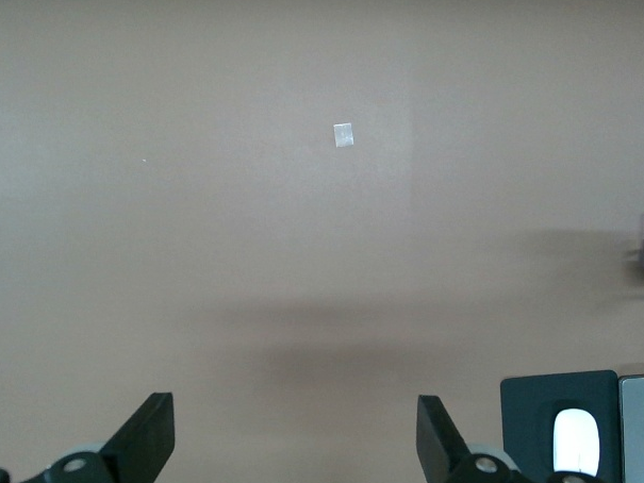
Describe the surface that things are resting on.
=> It is a plain, smooth, greyish-beige surface with soft shadows on it.
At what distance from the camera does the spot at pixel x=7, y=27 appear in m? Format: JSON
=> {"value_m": 0.568}
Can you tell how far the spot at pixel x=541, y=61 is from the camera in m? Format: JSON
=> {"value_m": 0.542}
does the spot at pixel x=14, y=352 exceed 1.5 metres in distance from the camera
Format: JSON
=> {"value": false}
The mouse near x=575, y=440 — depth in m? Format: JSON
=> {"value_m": 0.557}
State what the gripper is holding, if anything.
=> Nothing
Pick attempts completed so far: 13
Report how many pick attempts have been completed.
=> 13 pick attempts have been completed so far.
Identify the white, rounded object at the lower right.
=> It is a computer mouse.
